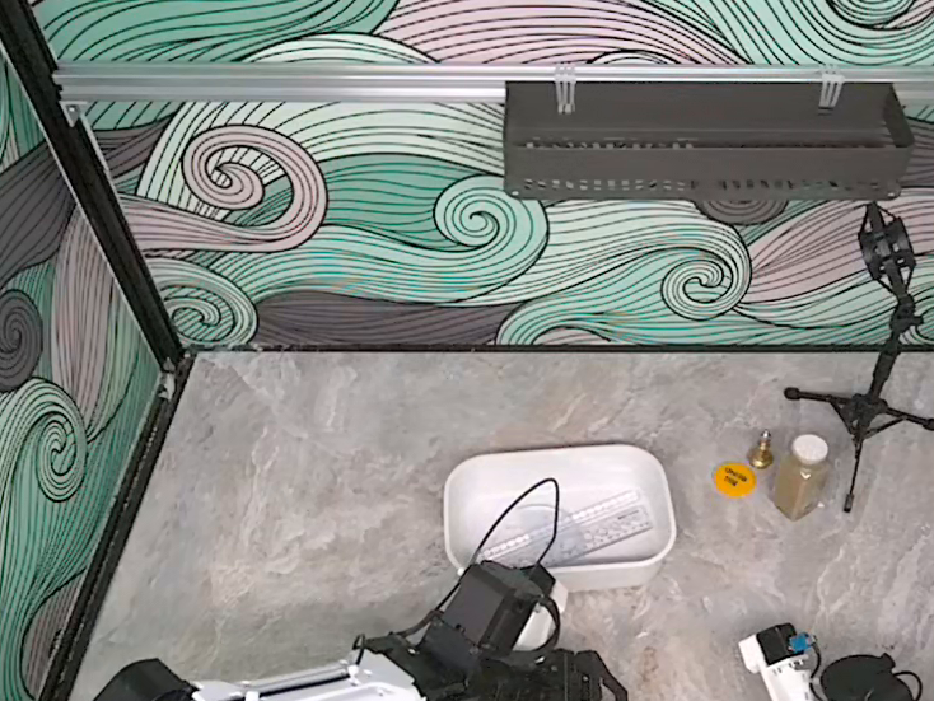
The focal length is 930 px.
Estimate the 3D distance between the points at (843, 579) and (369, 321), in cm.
68.5
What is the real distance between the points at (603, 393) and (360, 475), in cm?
32.3
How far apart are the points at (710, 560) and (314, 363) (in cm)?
58.7
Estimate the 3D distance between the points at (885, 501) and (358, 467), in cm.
62.6
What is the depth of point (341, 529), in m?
1.05
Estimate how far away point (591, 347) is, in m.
1.25
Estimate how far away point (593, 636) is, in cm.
97.1
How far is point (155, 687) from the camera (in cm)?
48.3
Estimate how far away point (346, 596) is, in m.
1.01
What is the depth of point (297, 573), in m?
1.02
